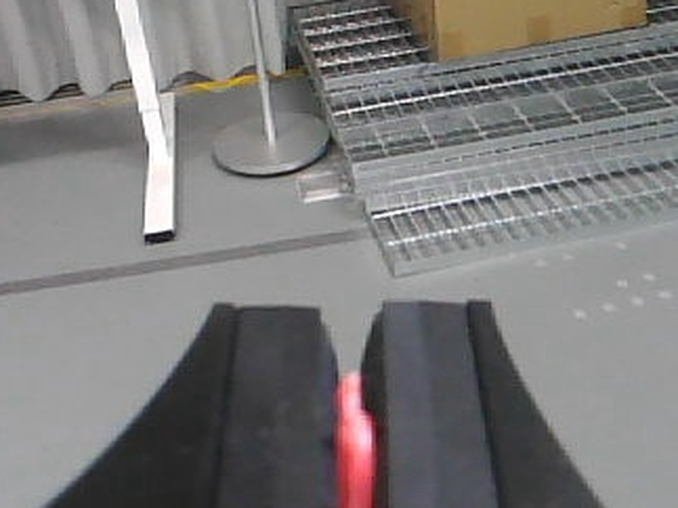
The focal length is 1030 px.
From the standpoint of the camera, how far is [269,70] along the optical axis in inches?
104.81

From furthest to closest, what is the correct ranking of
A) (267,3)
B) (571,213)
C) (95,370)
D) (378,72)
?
1. (267,3)
2. (378,72)
3. (571,213)
4. (95,370)

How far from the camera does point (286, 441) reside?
96 millimetres

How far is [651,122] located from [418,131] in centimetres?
47.6

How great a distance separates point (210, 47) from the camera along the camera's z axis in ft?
8.67

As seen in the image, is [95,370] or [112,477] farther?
[95,370]

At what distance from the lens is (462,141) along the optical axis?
2.08 m

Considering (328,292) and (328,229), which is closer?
(328,292)

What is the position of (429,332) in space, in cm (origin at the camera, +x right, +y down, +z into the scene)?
(1.0, 0.8, 11.2)

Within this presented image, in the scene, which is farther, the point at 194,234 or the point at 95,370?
the point at 194,234

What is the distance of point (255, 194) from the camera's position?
7.252 ft

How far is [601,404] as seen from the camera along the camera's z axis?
1.62 metres

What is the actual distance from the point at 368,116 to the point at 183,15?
733 mm

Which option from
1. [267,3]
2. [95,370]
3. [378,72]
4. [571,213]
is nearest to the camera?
[95,370]

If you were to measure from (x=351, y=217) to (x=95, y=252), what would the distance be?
513 millimetres

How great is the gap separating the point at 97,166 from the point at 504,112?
3.069ft

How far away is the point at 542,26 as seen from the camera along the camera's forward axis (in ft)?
7.18

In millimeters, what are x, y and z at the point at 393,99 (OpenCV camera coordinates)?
(116, -326, 2175)

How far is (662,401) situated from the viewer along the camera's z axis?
5.278 ft

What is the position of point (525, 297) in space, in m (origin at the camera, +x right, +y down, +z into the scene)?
(0.330, 0.075, 1.850)

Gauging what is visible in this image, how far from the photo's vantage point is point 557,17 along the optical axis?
2.19 m

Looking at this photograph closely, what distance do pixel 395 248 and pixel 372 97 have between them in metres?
0.38

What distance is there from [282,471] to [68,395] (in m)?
1.73
